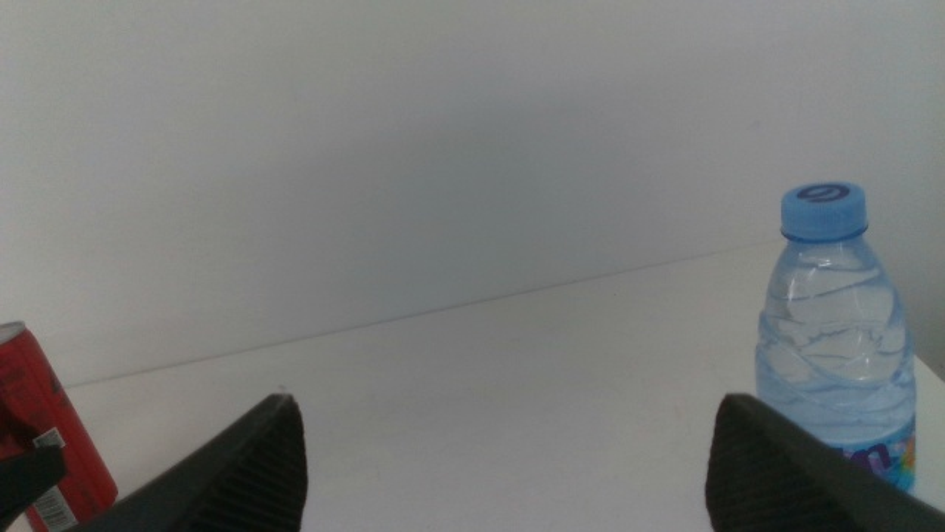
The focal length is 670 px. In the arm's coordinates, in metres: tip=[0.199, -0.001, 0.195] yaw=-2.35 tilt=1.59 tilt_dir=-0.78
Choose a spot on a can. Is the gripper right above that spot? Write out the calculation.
Can: at (43, 429)
Spot straight below the gripper: below the image
Gap right in the image ≈ -0.303 m
Gap up in the image ≈ 0.248 m
Image right, in the arm's axes = (cos(yaw), sin(yaw)) = (cos(-2.35), sin(-2.35)) = (-0.703, -0.711)
Image up, in the arm's axes = (-sin(yaw), cos(yaw)) = (0.711, -0.703)
Move = gap right × image right + gap up × image up = -0.303 × (-0.703, -0.711) + 0.248 × (0.711, -0.703) = (0.389, 0.041) m
Goal = tip + move = (0.199, -0.001) + (0.389, 0.041) = (0.588, 0.040) m
Distance to move = √(0.389² + 0.041²) = 0.391 m
Lined up (within 0.02 m)? 0.391 ≥ 0.02, so no
